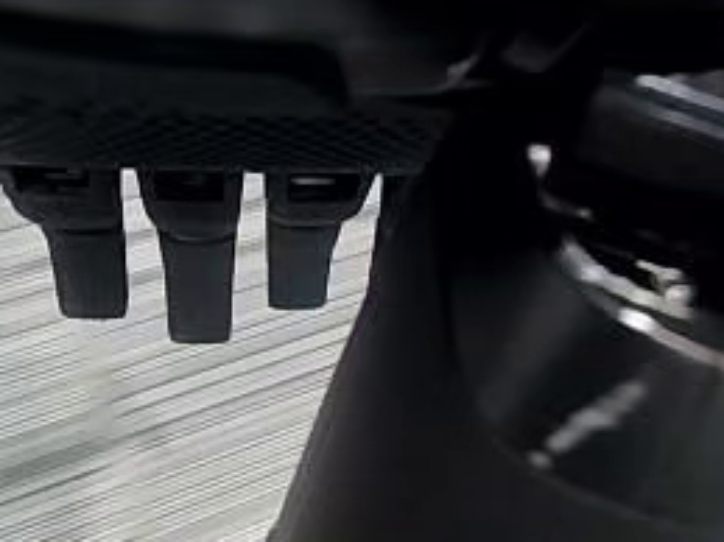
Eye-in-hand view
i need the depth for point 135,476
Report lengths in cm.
Approximately 50.5 cm
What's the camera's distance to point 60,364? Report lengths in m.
Approximately 0.509 m
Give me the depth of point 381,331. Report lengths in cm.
Approximately 6.3 cm
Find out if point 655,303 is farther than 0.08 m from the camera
No
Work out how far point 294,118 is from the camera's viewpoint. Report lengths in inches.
Approximately 2.8 in
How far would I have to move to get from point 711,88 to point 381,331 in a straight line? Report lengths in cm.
Approximately 2.7 cm
